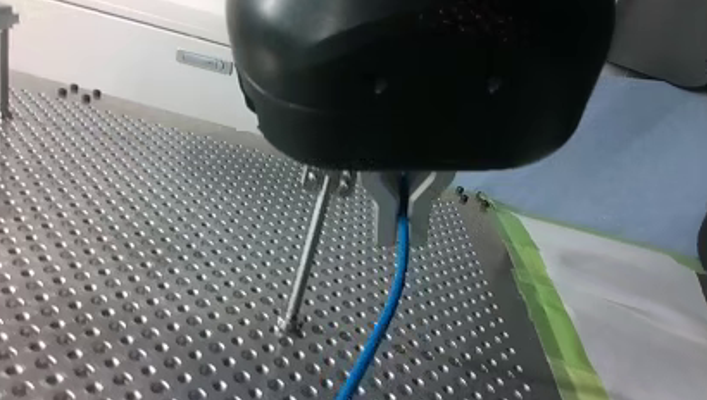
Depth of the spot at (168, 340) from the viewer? 0.31 m
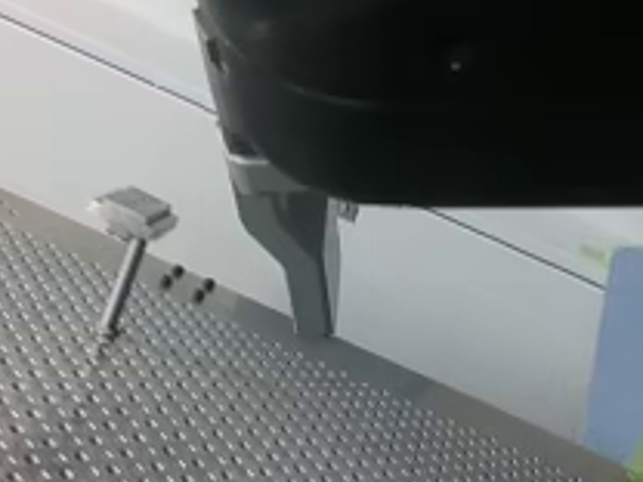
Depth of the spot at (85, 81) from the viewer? 1.32 m
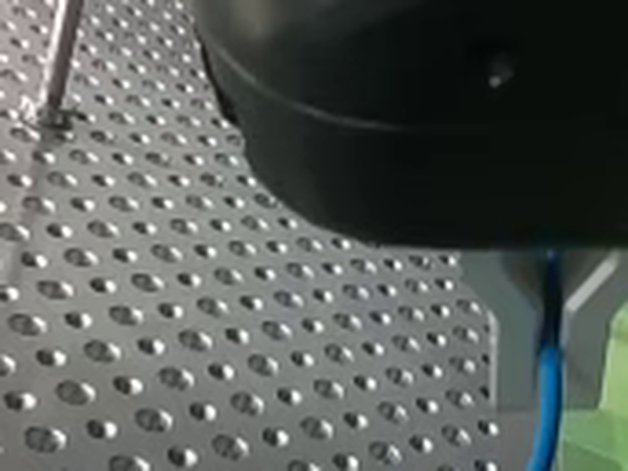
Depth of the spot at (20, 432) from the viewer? 0.26 m
